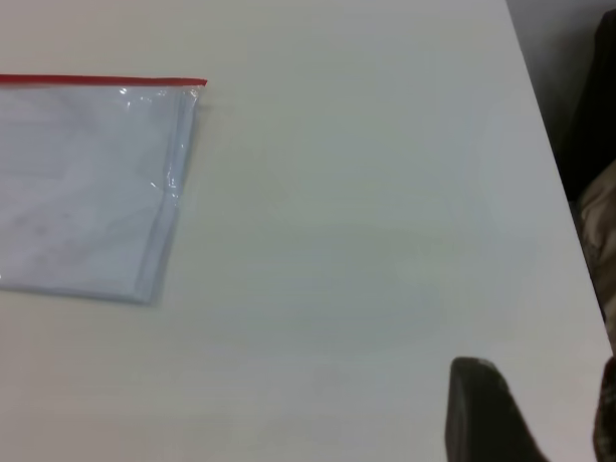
Q1. From where this photo was taken, how far away is the bag at (81, 188)? Report lengths in centimetres.
A1. 56.8 cm

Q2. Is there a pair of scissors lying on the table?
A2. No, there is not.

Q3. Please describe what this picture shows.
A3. The picture shows a pale, mostly empty tabletop with a clear plastic bag with a red top edge at the left and dark gripper fingers at the lower right.

Q4. Compute the depth of the surface at (365, 183) in camera coordinates. Report lengths in centimetres.
A4. 58.9 cm

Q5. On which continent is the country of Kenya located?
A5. Kenya is located in Africa.

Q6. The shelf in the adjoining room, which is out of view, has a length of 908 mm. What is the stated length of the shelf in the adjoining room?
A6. The stated length of the shelf is 908 mm.

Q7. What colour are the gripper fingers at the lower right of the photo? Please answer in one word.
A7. Black

